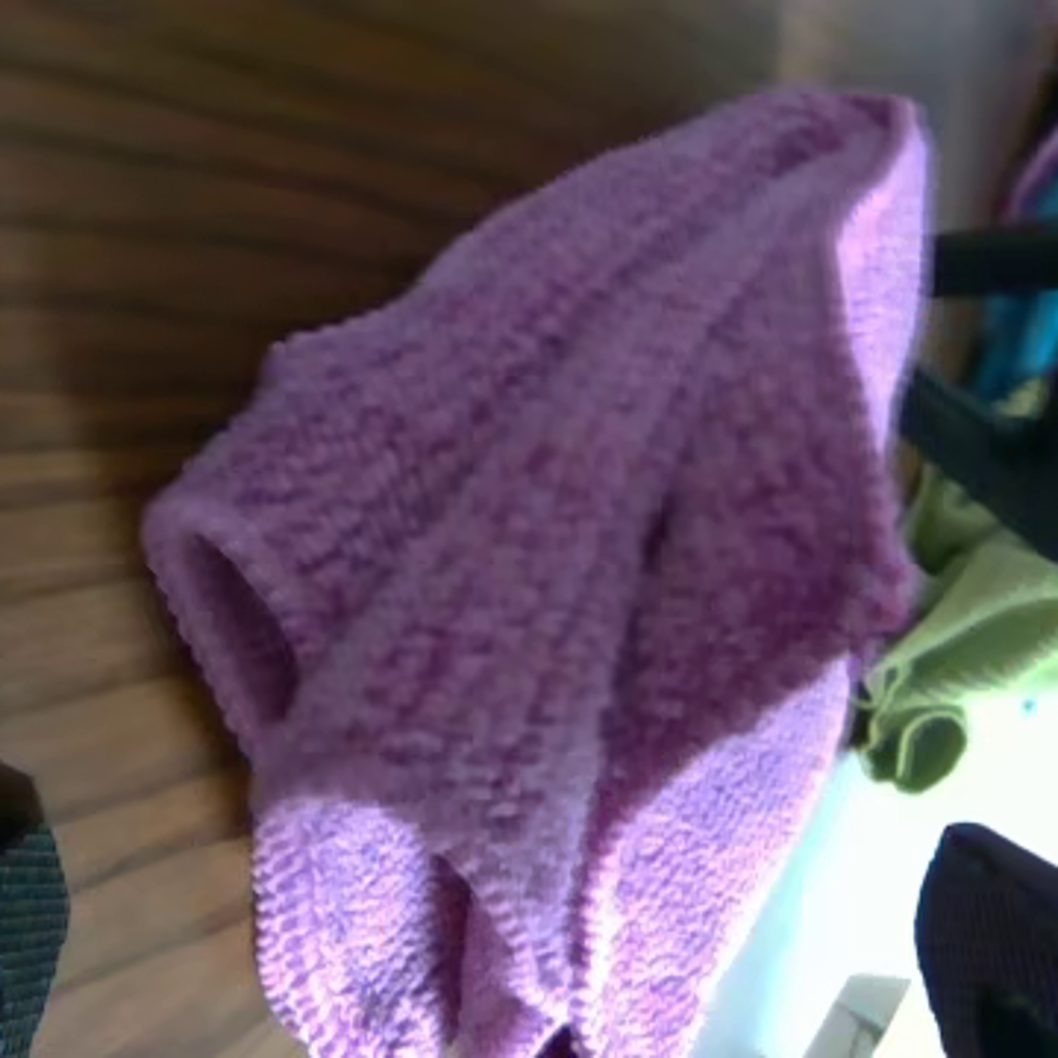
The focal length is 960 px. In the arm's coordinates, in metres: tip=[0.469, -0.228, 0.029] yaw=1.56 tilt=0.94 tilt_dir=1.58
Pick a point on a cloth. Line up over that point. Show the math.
Cloth: at (527, 556)
Spot straight below the gripper: (230, 734)
Gap right in the picture: about 0.004 m
Gap up in the picture: about 0.035 m
Picture right, in the arm's axes = (cos(yaw), sin(yaw)) = (cos(1.56), sin(1.56)) = (0.011, 1.000)
Picture up, in the arm's axes = (-sin(yaw), cos(yaw)) = (-1.000, 0.011)
Move = gap right * picture right + gap up * picture up = 0.004 * (0.011, 1.000) + 0.035 * (-1.000, 0.011) = (-0.035, 0.004) m
Goal = tip + move = (0.469, -0.228) + (-0.035, 0.004) = (0.434, -0.224) m
Length of the move = sqrt((-0.035)^2 + 0.004^2) = 0.035 m
Lined up already (within 0.02 m)? 0.035 >= 0.02, so no
